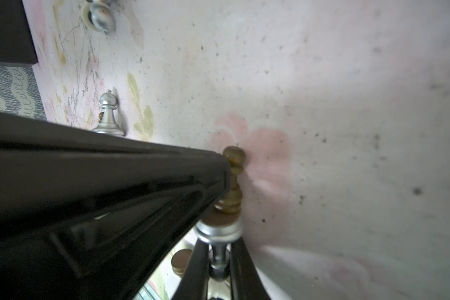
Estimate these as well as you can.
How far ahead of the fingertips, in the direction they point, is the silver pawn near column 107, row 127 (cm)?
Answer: The silver pawn near column 107, row 127 is 7.7 cm ahead.
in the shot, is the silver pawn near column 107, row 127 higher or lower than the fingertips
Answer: In the shot, the silver pawn near column 107, row 127 appears higher than the fingertips.
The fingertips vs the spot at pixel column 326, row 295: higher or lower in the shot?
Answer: In the shot, the fingertips appear higher than the spot at pixel column 326, row 295.
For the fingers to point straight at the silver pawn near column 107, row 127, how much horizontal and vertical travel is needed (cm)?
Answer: Jog 9.8 cm to the left and 3.5 cm up.
